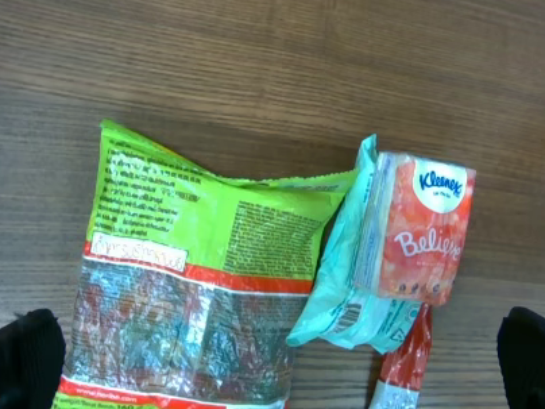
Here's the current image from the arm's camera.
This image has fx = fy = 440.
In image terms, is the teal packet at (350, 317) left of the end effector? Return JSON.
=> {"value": false}
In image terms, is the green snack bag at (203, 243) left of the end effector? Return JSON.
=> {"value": true}
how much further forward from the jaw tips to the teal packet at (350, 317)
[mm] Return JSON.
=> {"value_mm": 117}
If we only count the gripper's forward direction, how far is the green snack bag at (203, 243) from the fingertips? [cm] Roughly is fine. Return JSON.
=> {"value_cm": 12}
